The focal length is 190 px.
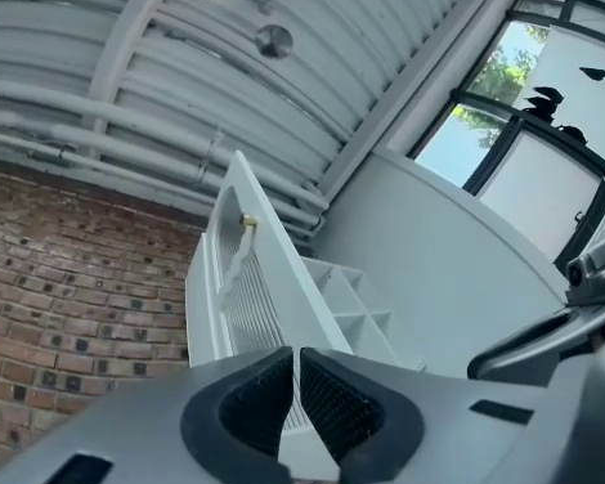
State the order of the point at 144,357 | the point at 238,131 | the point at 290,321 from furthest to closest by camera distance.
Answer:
the point at 238,131 → the point at 144,357 → the point at 290,321

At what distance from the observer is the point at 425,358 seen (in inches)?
36.32

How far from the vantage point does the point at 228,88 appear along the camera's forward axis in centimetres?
107.4

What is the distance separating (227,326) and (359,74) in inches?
76.92

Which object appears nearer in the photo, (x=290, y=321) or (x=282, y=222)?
(x=290, y=321)

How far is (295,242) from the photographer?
1.819 meters

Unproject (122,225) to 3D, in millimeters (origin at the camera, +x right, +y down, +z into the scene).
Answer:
(-870, -88, 738)

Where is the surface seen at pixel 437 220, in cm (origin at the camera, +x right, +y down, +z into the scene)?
(85.8, -14.2, 111.2)

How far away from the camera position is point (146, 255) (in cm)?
71.7

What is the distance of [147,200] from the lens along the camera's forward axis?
38.87 inches

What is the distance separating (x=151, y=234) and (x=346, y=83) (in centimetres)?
177.6

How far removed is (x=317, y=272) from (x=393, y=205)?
0.819m

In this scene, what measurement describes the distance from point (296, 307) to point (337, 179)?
1684 mm

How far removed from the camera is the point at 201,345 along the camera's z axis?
1.344ft

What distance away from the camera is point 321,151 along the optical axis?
169.3 centimetres

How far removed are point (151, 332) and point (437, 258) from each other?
144.9 cm

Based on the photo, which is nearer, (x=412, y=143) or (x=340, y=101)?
(x=340, y=101)

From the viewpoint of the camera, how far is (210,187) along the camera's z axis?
1.106m

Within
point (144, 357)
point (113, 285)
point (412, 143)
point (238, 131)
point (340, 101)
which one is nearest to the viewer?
point (144, 357)

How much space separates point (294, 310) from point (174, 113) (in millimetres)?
1513

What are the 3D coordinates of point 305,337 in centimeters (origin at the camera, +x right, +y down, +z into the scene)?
(0.3, 8.9, 16.8)

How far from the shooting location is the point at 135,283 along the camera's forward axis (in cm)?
59.6

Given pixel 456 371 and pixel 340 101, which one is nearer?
pixel 456 371
